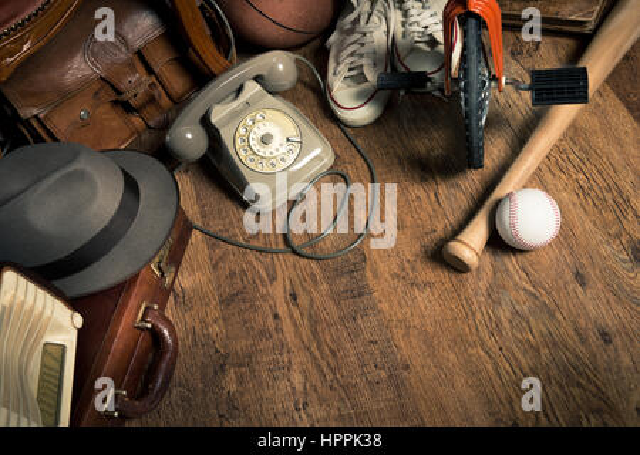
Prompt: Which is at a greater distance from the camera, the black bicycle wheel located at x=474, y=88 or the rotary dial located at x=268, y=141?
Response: rotary dial

